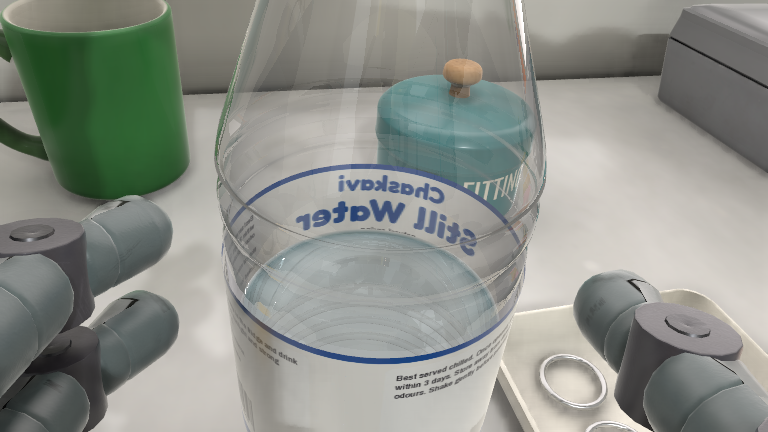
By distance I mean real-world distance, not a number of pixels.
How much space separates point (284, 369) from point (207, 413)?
12.6cm

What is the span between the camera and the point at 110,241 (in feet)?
0.345

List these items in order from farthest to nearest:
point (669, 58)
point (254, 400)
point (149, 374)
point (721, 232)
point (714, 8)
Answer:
point (669, 58), point (714, 8), point (721, 232), point (149, 374), point (254, 400)

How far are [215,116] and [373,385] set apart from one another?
13.59 inches

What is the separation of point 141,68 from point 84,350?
212 millimetres

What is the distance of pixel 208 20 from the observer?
0.410 m

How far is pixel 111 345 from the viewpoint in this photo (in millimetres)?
112

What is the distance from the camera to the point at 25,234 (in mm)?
96

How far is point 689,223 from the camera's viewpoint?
0.337 m

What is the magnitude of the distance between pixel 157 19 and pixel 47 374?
0.229 metres

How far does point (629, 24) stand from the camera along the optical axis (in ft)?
1.644

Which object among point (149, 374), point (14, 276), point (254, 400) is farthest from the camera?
point (149, 374)

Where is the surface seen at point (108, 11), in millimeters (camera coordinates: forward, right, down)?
(323, -158, -118)

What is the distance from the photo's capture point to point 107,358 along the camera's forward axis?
0.110 m

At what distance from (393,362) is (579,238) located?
0.805 ft

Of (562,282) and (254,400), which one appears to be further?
(562,282)

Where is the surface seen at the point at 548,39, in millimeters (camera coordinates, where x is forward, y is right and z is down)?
(489, 143, -154)

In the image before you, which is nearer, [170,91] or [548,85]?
[170,91]

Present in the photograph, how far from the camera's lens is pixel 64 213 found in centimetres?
30.4

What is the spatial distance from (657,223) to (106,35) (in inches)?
12.36

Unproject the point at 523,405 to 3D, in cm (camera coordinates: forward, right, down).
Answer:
(19.8, 4.9, 6.7)

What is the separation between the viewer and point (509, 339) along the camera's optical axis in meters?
0.237
